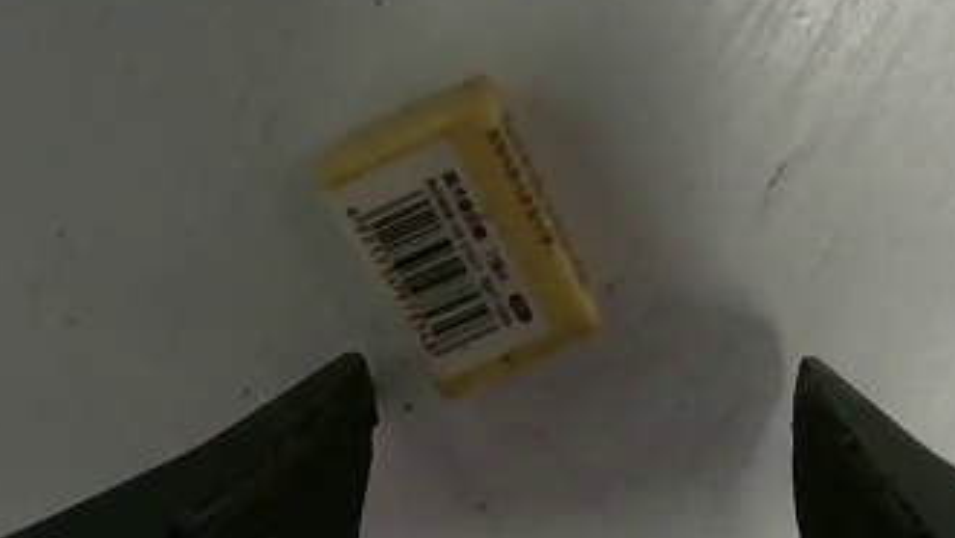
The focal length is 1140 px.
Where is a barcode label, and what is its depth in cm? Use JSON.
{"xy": [429, 273], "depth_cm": 13.3}
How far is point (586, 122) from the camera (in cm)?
13.9
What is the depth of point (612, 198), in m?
0.14
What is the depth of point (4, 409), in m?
0.15
